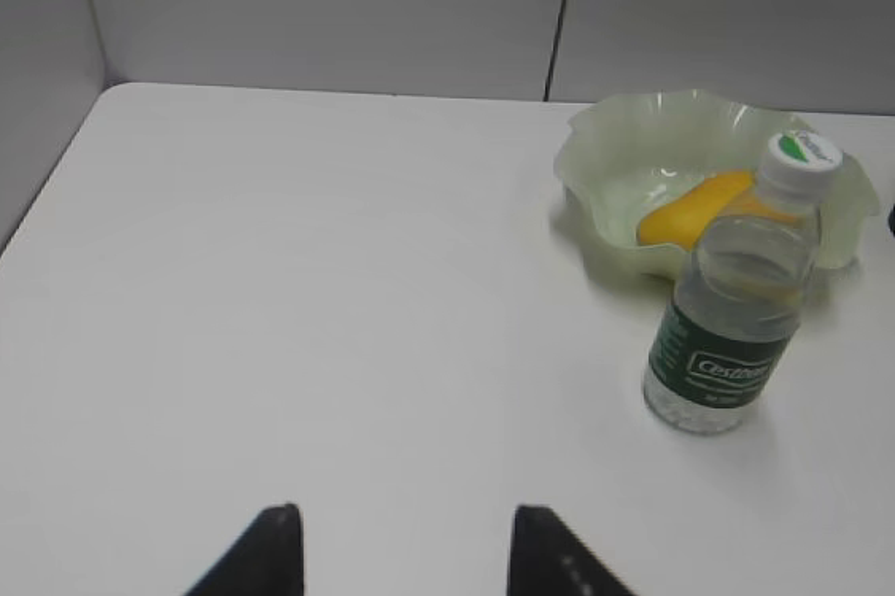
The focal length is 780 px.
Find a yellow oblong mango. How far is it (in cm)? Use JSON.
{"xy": [681, 221], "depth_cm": 51.3}
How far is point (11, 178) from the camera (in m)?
0.55
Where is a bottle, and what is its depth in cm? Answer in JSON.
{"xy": [730, 321], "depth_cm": 38.6}
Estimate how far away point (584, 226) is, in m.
0.58
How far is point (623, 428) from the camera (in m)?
0.45
